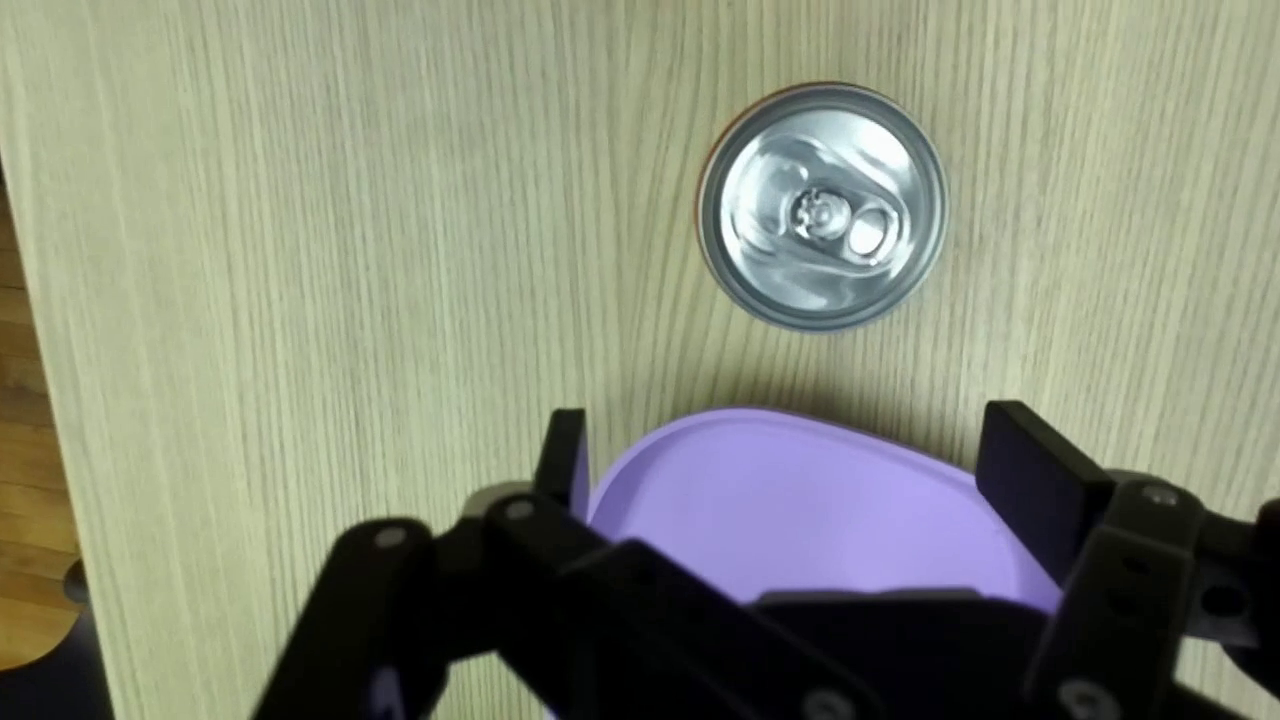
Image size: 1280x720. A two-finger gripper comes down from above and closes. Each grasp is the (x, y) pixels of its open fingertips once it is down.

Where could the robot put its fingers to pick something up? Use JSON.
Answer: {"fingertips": [[681, 356], [758, 441]]}

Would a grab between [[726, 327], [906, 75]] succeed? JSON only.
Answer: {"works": true}

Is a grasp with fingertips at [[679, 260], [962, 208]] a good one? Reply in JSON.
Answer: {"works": true}

